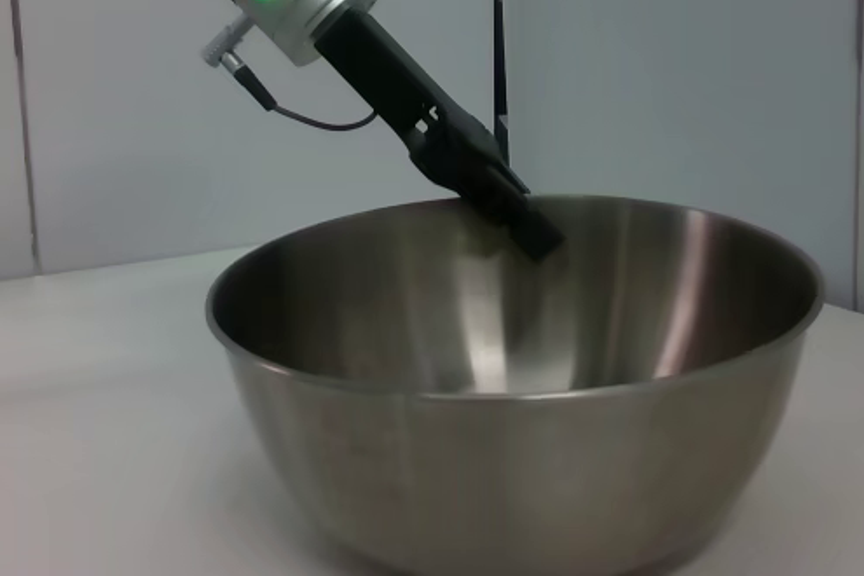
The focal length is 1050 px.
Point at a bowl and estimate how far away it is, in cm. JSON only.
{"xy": [473, 409], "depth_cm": 29.8}
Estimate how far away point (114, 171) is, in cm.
84.8
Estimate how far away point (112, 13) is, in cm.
82.6
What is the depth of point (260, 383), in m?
0.336
